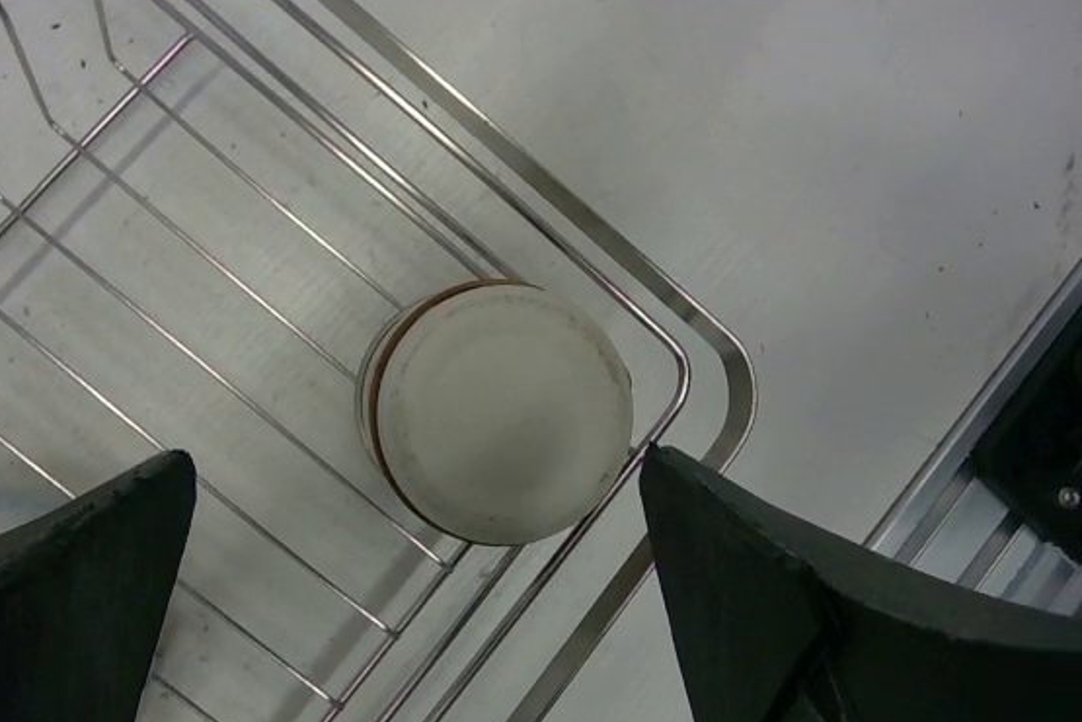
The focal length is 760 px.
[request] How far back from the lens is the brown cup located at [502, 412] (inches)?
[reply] 7.3 in
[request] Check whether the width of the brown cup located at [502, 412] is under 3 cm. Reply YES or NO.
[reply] NO
